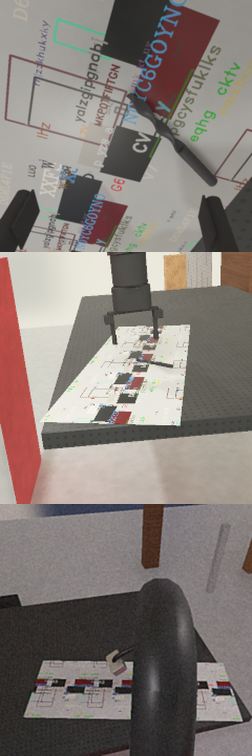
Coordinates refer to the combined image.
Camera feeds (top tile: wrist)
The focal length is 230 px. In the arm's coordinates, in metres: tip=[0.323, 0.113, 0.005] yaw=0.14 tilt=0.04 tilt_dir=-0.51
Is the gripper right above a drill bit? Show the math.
Drill bit: pixel (177, 143)
Going straight down, the gripper lands at: (123, 136)
Error right in the image ≈ 0.035 m
Error up in the image ≈ -0.001 m
Image right, in the arm's axes = (cos(yaw), sin(yaw)) = (cos(0.14), sin(0.14)) = (0.990, 0.140)
Image up, in the arm's axes = (-sin(yaw), cos(yaw)) = (-0.140, 0.990)
Move = error right · image right + error up · image up = 0.035 · (0.990, 0.140) + (-0.001) · (-0.140, 0.990) = (0.035, 0.004) m
New position = tip + move = (0.323, 0.113) + (0.035, 0.004) = (0.358, 0.117) m
Length of the move = √(0.035² + 0.004²) = 0.035 m
Lined up (within 0.02 m)? 0.035 ≥ 0.02, so no
